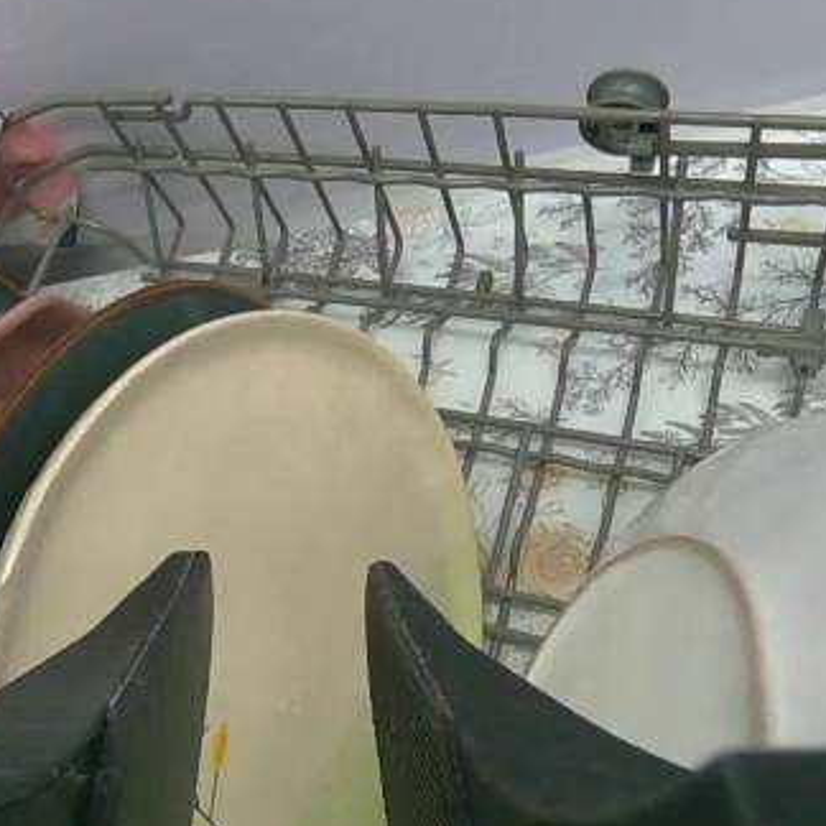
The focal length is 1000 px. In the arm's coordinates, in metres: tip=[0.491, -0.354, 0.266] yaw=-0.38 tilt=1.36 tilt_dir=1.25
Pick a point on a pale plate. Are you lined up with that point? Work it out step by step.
Pale plate: pixel (274, 444)
Where the gripper would land if lowered vertically: (462, 810)
Gap right in the picture ≈ -0.033 m
Gap up in the picture ≈ 0.083 m
Picture right, in the arm's axes = (cos(yaw), sin(yaw)) = (cos(-0.38), sin(-0.38)) = (0.929, -0.371)
Picture up, in the arm's axes = (-sin(yaw), cos(yaw)) = (0.371, 0.929)
Move = gap right × picture right + gap up × picture up = -0.033 × (0.929, -0.371) + 0.083 × (0.371, 0.929) = (0.000, 0.089) m
Goal = tip + move = (0.491, -0.354) + (0.000, 0.089) = (0.491, -0.265) m
Distance to move = √(0.000² + 0.089²) = 0.089 m
Lined up (within 0.02 m)? 0.089 ≥ 0.02, so no
